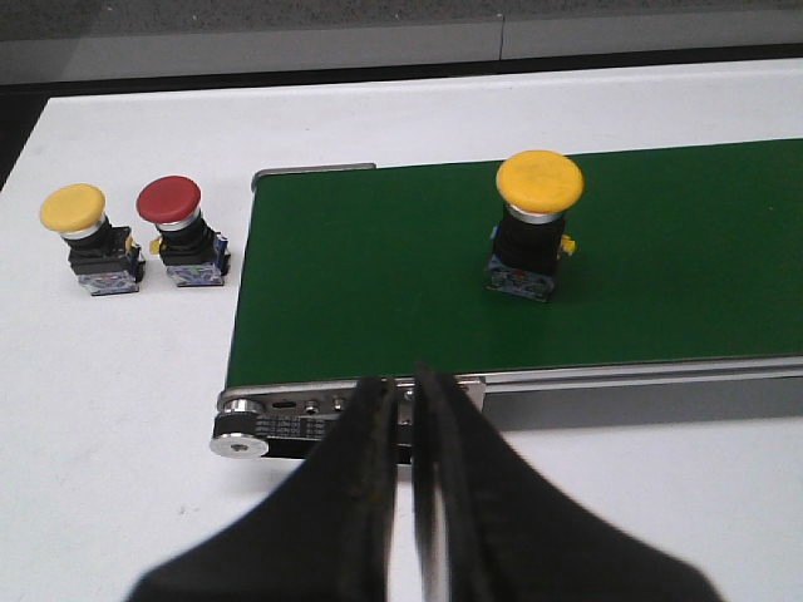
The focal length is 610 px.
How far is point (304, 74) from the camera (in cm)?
57.0
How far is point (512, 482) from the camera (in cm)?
7.5
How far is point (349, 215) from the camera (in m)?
0.371
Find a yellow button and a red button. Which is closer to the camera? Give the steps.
Yellow button: pixel (536, 181), depth ≈ 28.1 cm
Red button: pixel (168, 200), depth ≈ 37.7 cm
Comparison: 28.1 < 37.7
Answer: yellow button
